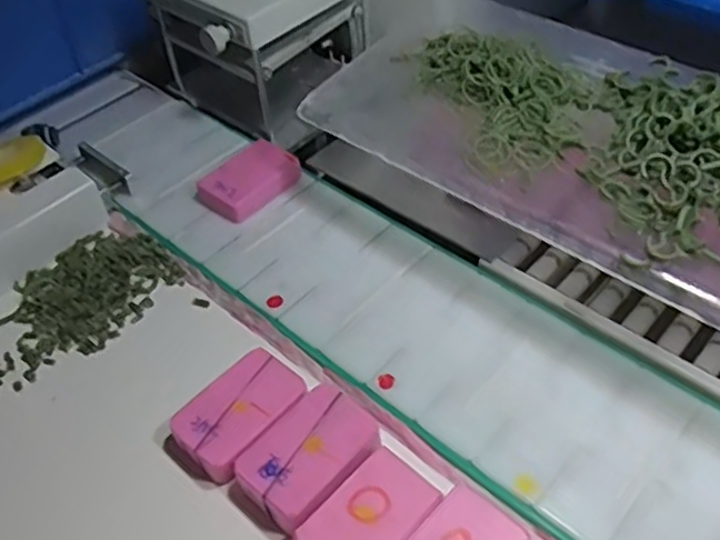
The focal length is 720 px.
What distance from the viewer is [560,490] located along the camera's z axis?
372 mm

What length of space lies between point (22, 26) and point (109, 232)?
0.732 feet

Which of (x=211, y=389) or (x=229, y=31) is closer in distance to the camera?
(x=211, y=389)

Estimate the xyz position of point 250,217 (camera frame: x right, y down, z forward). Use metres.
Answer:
(-0.080, -0.039, 0.527)

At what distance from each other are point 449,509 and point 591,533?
2.82 inches

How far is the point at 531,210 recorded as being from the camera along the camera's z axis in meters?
0.393

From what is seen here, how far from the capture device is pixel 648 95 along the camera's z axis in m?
0.404

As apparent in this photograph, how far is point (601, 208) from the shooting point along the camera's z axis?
374mm

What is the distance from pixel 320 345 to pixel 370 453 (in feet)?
0.288

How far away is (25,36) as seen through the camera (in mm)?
624

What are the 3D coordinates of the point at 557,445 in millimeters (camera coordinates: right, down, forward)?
(107, 95, 390)

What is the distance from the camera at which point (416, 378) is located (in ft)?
1.392

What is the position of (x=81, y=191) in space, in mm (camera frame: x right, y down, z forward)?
(-198, -56, 513)

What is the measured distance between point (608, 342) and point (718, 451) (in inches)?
3.36

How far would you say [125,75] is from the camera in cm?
70.8

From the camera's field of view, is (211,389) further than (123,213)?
No

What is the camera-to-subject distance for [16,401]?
44.1 centimetres

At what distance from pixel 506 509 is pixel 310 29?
39.2 cm

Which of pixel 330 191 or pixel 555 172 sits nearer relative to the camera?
pixel 555 172

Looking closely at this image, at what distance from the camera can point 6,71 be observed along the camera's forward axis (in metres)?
0.625

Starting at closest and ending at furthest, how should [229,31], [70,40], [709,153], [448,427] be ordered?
[709,153], [448,427], [229,31], [70,40]

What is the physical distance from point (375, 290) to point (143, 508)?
190 millimetres

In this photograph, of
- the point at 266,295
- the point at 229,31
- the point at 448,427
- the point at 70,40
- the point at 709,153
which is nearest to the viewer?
the point at 709,153
